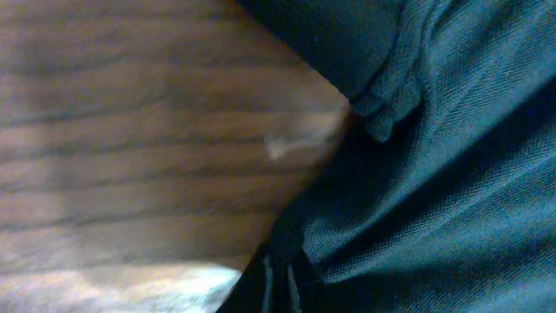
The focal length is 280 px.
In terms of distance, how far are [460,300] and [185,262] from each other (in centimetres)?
9.5

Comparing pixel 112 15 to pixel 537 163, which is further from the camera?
pixel 537 163

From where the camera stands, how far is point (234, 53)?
0.076 m

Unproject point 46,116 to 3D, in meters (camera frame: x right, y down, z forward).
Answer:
(-0.060, -0.011, 0.072)

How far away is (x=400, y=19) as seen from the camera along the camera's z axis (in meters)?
0.076

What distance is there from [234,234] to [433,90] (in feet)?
0.246

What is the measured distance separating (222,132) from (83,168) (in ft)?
0.129

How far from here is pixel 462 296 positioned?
98mm

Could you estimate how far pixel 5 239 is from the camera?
0.079 m

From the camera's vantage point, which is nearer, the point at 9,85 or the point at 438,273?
the point at 9,85

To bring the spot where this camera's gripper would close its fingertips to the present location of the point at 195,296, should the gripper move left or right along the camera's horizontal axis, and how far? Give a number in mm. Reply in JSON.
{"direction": "left", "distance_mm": 28}

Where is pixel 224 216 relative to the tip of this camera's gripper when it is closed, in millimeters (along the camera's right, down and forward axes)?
(-17, -15, -6)

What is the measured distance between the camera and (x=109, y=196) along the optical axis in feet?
0.265

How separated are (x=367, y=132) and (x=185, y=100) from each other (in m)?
0.054

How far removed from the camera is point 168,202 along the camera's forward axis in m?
0.084

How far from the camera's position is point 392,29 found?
0.076m

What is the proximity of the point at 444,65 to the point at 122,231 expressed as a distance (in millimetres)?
107

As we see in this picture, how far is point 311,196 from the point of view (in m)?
0.090

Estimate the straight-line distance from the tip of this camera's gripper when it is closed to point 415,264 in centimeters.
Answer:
4.9

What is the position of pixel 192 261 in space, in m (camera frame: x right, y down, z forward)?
(-0.029, 0.034, 0.092)

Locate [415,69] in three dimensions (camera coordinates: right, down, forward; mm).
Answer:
(38, -25, 79)

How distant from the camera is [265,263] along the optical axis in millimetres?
75

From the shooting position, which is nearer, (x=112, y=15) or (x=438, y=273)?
(x=112, y=15)

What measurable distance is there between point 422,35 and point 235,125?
58mm
